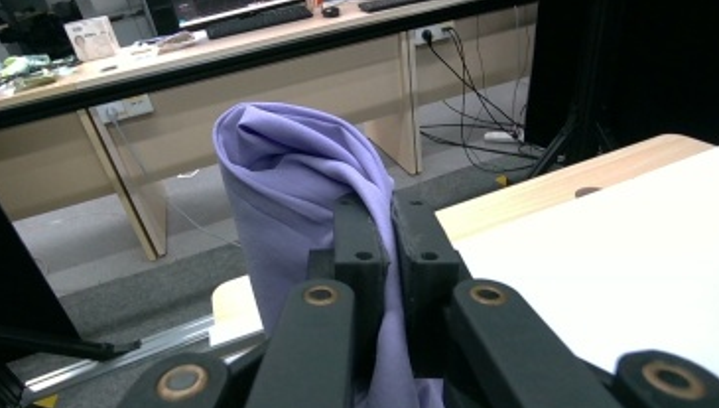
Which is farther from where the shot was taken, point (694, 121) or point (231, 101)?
point (231, 101)

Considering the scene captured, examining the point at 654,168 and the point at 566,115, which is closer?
the point at 654,168

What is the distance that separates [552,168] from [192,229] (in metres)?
1.558

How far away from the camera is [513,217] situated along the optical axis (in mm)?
611

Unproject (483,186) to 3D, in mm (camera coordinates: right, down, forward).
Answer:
(531, -76, 1857)

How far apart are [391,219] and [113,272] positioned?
76.00 inches

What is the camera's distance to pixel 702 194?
0.571 metres

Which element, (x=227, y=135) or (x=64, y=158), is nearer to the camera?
(x=227, y=135)

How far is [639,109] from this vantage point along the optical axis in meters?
1.401

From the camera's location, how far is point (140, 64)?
140.3 cm

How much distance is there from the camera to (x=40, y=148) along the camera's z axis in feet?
4.622

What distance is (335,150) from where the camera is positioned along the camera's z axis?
123 mm

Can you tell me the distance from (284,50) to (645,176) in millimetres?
891

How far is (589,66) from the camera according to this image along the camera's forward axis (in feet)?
4.786

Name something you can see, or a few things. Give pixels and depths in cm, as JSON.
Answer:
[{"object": "cloth", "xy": [306, 188], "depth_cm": 12.5}]

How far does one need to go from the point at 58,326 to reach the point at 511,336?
4.968ft

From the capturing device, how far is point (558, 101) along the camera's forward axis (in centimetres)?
160.5

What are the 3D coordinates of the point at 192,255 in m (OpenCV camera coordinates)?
(-0.699, 0.214, 1.755)
